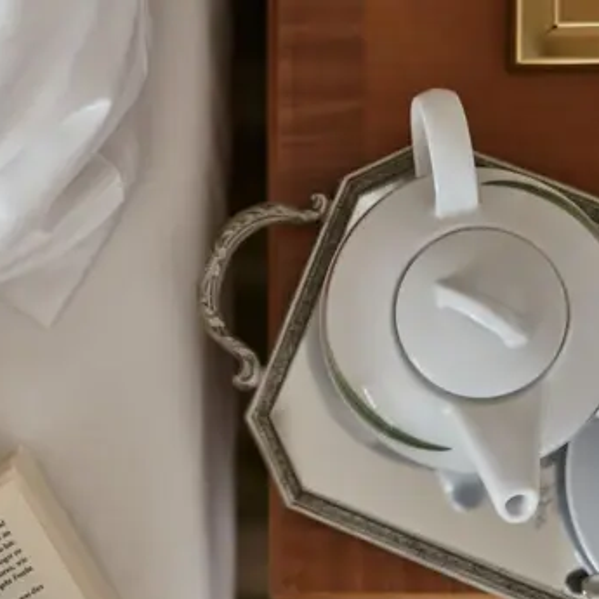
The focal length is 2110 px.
Operator: Which one's nearer, the teapot lid or the ornate tray handle at pixel 223,263?
Robot: The teapot lid is nearer.
Operator: check: width of the teapot lid < 2 inches?
Robot: nope
Operator: how wide would u say the teapot spout is
Roughly is fine.
Robot: About 1 inch.
